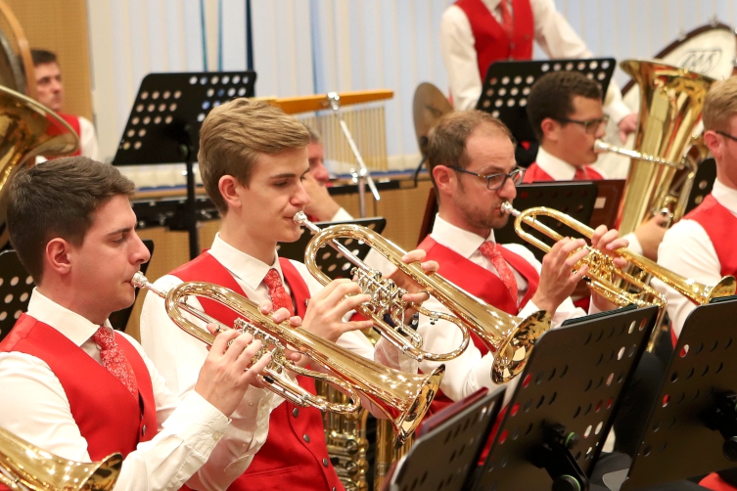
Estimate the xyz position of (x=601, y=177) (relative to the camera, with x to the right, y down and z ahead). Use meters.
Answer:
(0.96, -0.28, 6.24)

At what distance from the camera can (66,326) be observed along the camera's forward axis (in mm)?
2838

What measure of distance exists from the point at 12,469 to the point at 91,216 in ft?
2.16

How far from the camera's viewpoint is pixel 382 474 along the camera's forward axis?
3.74m

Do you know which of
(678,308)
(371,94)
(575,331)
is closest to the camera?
(575,331)

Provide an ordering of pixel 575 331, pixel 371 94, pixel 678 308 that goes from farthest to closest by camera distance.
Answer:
pixel 371 94, pixel 678 308, pixel 575 331

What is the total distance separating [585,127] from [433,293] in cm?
244

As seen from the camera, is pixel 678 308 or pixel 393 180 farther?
pixel 393 180

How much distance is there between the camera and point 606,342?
290 cm

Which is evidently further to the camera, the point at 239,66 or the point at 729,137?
the point at 239,66

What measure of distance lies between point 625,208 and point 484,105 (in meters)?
0.81

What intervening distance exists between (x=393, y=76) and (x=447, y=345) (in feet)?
17.5

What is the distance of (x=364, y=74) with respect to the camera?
8.79 metres

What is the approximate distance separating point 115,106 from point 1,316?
443cm

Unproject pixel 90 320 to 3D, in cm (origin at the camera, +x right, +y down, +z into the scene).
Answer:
(-55, 15, 289)

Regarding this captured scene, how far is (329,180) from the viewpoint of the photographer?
7.34 m

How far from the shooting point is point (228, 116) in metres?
3.61

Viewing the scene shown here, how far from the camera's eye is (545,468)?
2.90 meters

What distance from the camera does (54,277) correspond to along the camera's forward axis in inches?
114

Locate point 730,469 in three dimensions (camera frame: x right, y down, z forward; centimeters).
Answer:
(90, 56, 375)

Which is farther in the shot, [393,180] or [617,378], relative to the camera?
[393,180]

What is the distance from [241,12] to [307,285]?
5007 mm

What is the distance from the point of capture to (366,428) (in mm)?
3699
